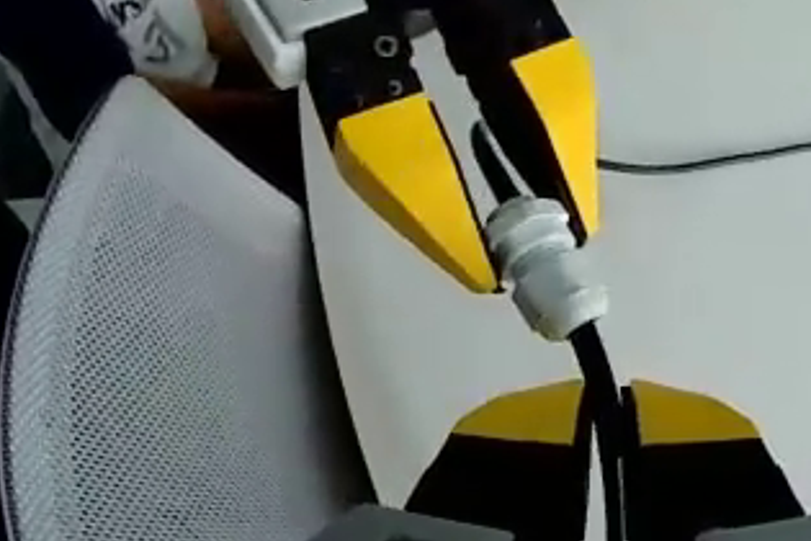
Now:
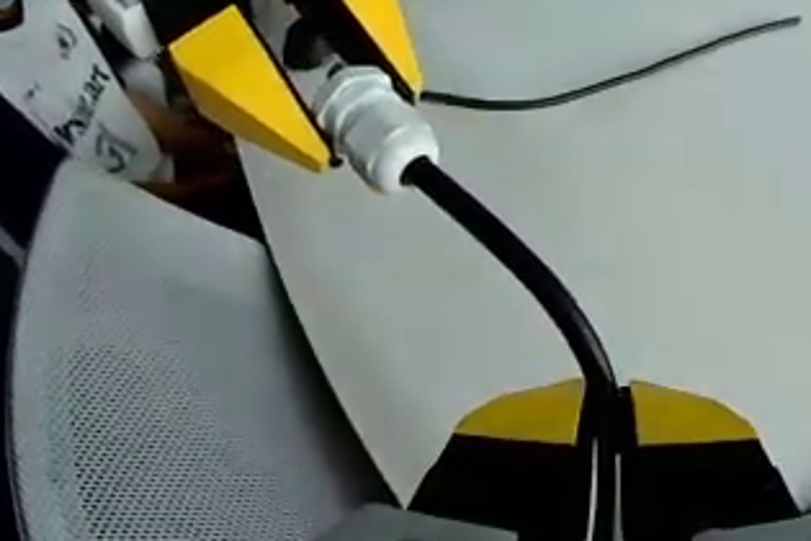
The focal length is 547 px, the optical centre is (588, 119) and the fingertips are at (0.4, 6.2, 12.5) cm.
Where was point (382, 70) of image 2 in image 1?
[562, 207]
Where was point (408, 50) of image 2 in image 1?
[592, 188]
